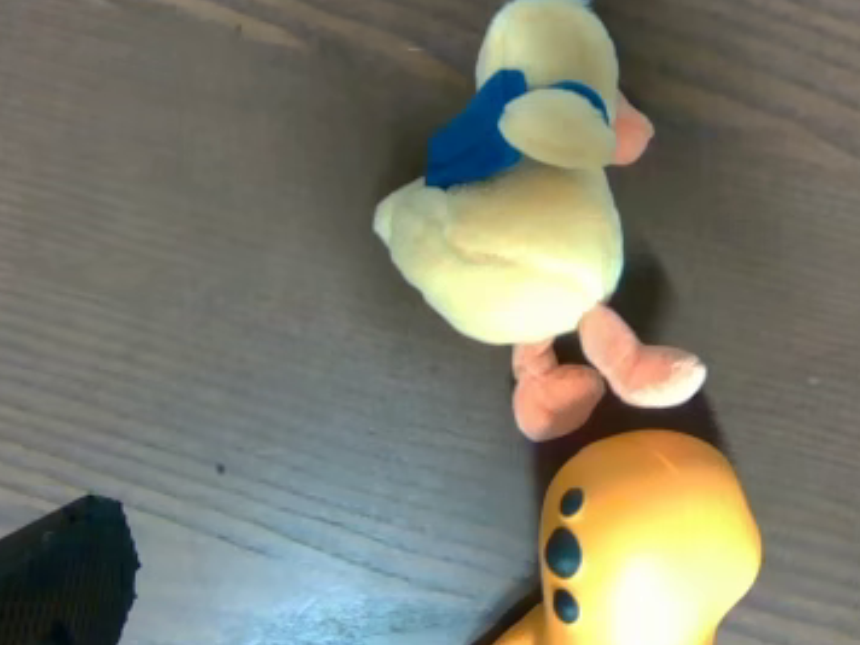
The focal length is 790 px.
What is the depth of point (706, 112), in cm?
30.0
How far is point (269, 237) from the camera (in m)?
0.284
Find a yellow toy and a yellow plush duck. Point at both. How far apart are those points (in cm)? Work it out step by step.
Yellow toy: at (648, 532), depth ≈ 21.8 cm
Yellow plush duck: at (498, 230), depth ≈ 22.5 cm
Offset in the image plane ≈ 9.4 cm
Depth offset = 22.5 − 21.8 = 0.7 cm
Distance = √(offset in the image plane² + depth offset²) = √(9.4² + 0.7²) = 9.4 cm
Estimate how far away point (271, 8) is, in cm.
29.6
